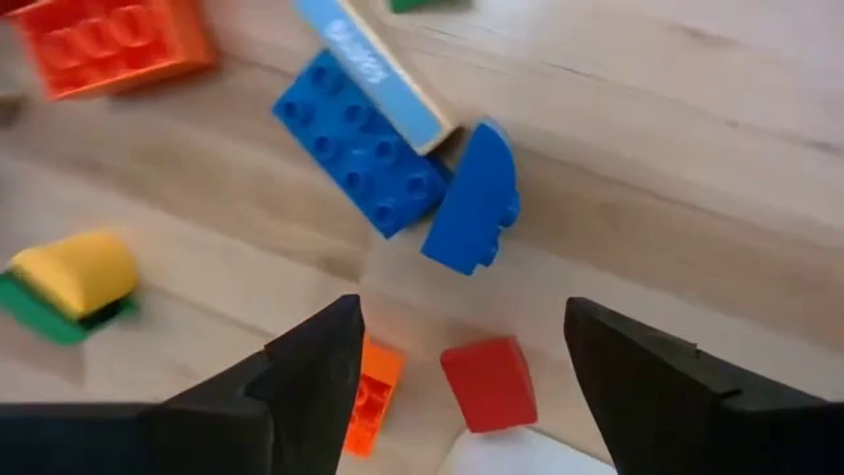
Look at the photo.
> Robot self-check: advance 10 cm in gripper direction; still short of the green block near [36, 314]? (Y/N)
N
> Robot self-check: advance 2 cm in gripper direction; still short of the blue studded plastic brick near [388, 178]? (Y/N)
Y
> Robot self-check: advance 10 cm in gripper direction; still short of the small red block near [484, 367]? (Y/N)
N
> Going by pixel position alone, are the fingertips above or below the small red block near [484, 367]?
above
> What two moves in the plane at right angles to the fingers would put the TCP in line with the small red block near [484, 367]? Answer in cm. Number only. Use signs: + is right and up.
(+1, -5)
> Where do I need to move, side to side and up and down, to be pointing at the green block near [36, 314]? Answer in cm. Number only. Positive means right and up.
(-19, -5)
